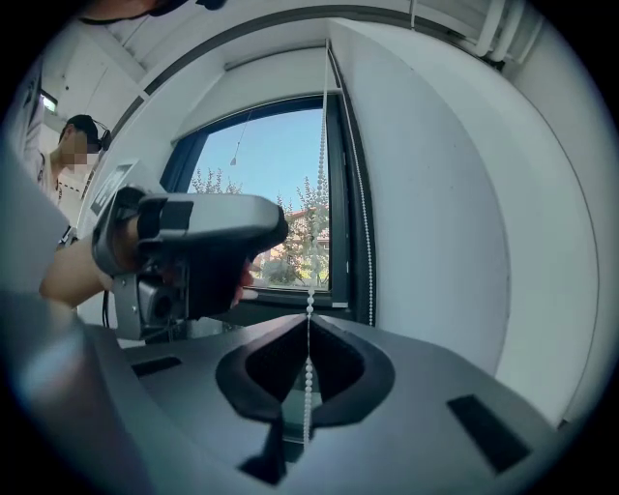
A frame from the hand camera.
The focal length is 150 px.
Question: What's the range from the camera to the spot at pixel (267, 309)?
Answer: The depth at the spot at pixel (267, 309) is 315 millimeters.

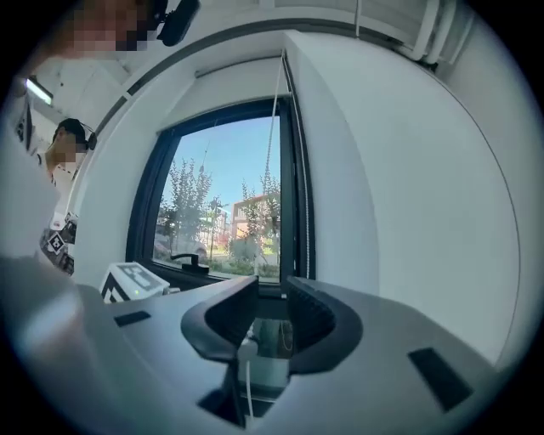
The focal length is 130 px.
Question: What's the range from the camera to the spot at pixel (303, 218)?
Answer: The depth at the spot at pixel (303, 218) is 306 millimeters.

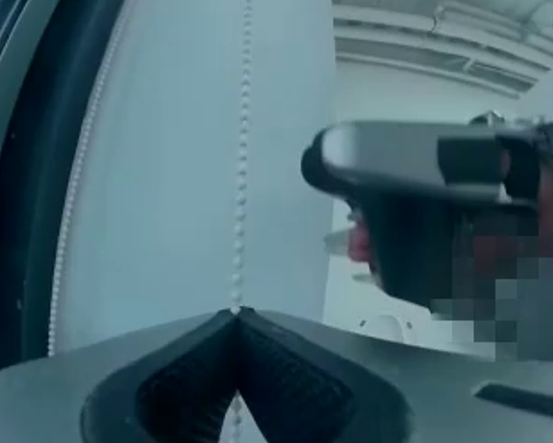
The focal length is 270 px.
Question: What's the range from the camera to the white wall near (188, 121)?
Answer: The depth at the white wall near (188, 121) is 206 millimeters.

